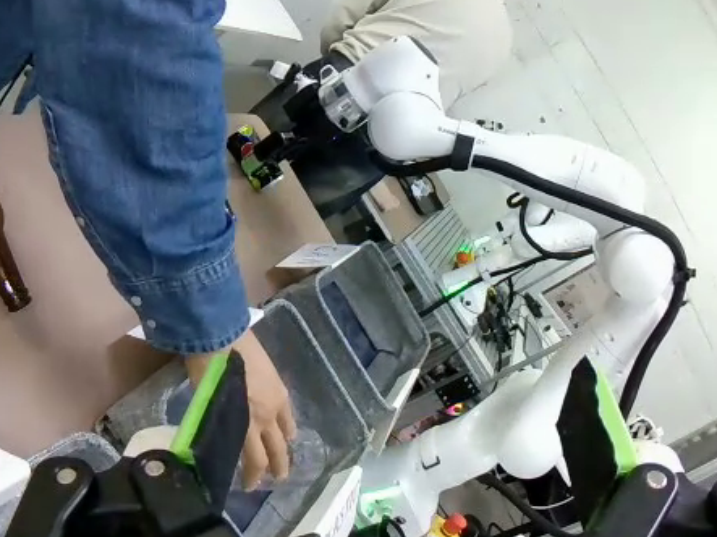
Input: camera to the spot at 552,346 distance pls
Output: 269.4 cm
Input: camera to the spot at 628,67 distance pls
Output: 302.5 cm
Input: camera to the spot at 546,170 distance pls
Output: 70.1 cm
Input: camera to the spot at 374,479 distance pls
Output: 102.6 cm
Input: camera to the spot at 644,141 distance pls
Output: 311.5 cm
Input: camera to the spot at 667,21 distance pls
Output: 285.4 cm
